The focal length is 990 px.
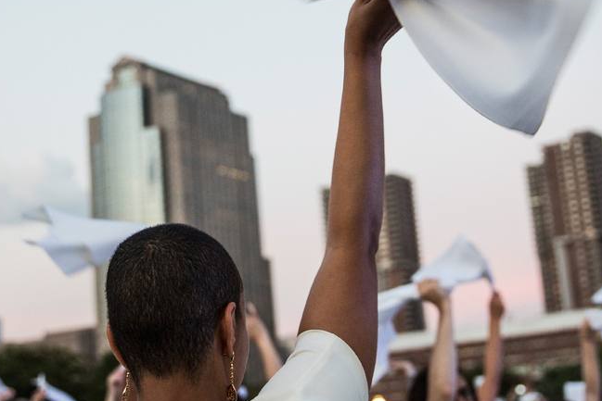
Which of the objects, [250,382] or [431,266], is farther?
[250,382]

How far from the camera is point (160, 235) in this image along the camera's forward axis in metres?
1.84

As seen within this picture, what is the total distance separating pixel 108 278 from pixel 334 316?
432mm

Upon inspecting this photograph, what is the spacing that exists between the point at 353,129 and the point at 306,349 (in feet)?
1.44

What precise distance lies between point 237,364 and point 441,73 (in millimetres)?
665

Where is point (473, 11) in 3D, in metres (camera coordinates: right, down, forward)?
(0.29, -0.32, 1.68)

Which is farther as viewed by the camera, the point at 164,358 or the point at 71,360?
the point at 71,360

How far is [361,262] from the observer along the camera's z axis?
1.84 metres

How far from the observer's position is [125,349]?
1829 millimetres

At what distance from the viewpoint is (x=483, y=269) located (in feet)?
20.0

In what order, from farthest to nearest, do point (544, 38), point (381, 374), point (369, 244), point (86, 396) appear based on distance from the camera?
point (86, 396) → point (381, 374) → point (369, 244) → point (544, 38)

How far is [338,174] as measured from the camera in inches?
74.4

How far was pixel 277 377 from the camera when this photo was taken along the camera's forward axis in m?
1.72

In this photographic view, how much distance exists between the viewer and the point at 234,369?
187 cm

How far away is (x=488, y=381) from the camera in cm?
596

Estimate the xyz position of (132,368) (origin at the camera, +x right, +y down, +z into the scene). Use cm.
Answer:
(-32, 32, 186)

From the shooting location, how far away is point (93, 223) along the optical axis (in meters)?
3.73

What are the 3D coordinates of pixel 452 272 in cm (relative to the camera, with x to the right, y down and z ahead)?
(90, 43, 591)

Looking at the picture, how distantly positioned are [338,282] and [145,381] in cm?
40

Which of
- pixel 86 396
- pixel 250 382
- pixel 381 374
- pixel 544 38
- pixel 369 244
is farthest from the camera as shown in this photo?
pixel 250 382

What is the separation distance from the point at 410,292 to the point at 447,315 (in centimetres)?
65

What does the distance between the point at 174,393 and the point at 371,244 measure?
460 mm

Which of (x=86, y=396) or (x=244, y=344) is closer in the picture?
(x=244, y=344)
